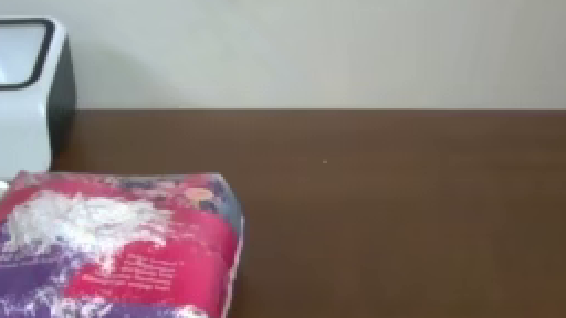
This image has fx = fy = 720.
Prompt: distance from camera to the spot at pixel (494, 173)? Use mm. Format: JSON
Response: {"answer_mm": 520}

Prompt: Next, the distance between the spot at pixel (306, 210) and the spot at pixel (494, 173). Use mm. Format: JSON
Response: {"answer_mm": 146}

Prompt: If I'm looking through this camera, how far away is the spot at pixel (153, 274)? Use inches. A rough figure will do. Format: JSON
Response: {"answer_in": 13}

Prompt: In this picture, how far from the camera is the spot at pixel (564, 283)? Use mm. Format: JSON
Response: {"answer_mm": 401}

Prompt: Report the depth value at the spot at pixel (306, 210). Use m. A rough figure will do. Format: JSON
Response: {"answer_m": 0.48}

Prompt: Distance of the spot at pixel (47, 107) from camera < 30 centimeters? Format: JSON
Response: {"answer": false}

